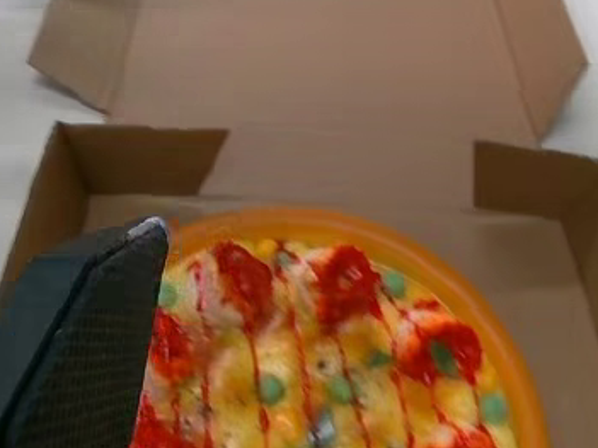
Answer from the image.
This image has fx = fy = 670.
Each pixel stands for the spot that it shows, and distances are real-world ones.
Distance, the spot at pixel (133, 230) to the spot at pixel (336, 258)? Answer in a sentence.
The Euclidean distance from the spot at pixel (133, 230) to the spot at pixel (336, 258) measures 16.4 centimeters.

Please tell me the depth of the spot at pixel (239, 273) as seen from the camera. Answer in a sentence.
The camera sees the spot at pixel (239, 273) at a depth of 25.0 centimeters.

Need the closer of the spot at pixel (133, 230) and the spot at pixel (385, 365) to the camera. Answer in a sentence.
Between the spot at pixel (133, 230) and the spot at pixel (385, 365), the lens is nearest to the spot at pixel (133, 230).

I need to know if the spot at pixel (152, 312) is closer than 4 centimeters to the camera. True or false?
False.

